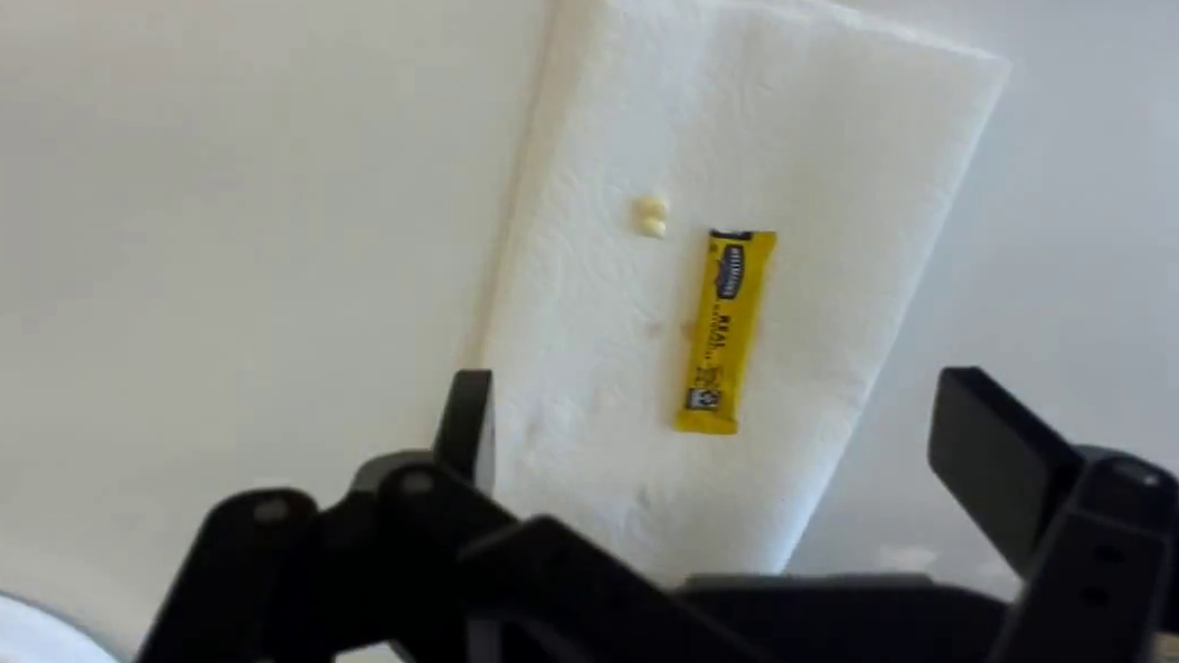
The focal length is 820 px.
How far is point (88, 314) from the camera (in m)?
0.364
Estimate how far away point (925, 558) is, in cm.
42.7
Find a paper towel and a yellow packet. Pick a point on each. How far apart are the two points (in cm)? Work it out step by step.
Paper towel: at (739, 97), depth ≈ 34.2 cm
Yellow packet: at (739, 248), depth ≈ 36.2 cm
Difference in the image plane ≈ 6.2 cm
Depth difference = 36.2 - 34.2 = 2.0 cm
Distance = √(difference in the image plane² + depth difference²) = √(6.2² + 2.0²) = 6.5 cm
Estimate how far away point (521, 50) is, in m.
0.335
